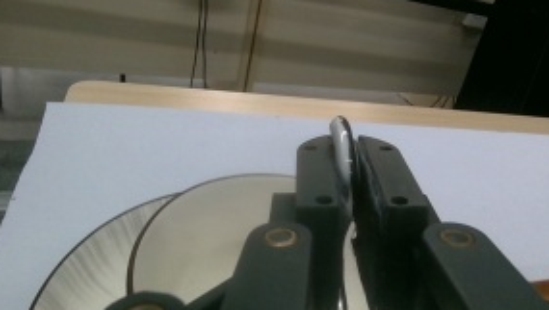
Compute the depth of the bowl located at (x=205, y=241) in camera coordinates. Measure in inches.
about 7 in
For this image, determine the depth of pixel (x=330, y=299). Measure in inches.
about 3 in
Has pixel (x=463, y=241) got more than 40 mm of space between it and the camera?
yes
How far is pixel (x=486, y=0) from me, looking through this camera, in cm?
about 125 cm
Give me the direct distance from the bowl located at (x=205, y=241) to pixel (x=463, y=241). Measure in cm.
about 13 cm
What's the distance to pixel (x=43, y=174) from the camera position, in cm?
about 28 cm
